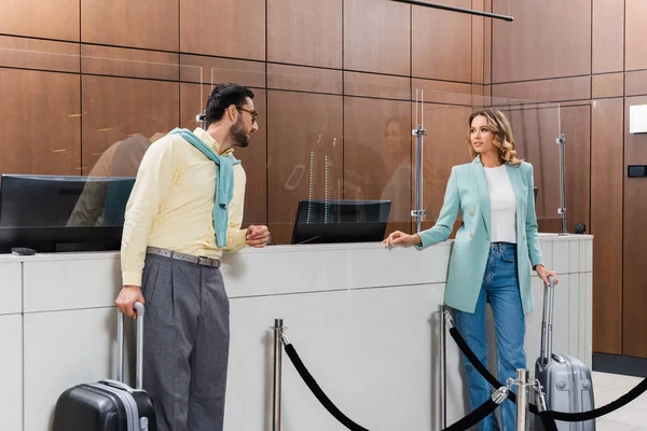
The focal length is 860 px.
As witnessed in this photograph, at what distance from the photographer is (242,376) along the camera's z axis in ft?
11.5

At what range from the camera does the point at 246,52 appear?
6695 millimetres

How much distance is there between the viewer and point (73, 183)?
330cm

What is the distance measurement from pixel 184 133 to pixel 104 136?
0.78 meters

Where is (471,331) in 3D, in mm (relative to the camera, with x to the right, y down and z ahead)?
(717, 560, 4160)

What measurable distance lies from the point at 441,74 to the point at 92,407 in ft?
19.2

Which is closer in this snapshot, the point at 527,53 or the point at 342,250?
the point at 342,250

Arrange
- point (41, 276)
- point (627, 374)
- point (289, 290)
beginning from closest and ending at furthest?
point (41, 276) < point (289, 290) < point (627, 374)

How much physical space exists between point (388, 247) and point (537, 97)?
4183mm

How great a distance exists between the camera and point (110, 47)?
19.9ft

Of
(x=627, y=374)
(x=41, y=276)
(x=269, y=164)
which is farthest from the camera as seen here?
(x=627, y=374)

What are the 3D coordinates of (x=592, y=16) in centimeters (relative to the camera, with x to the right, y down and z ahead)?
(230, -170, 736)

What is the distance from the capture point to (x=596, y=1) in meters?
7.33

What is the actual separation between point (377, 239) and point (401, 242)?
9.9 inches

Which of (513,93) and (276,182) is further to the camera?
(513,93)

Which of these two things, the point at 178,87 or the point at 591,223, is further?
the point at 591,223

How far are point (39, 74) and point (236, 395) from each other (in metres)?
1.54

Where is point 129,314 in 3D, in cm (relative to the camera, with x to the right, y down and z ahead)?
(-64, 33, 286)

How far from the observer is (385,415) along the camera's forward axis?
4.07m

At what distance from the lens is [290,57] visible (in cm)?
694

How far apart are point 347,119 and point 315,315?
1.20 m

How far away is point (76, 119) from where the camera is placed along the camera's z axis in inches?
145

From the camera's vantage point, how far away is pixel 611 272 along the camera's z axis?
7.18 meters
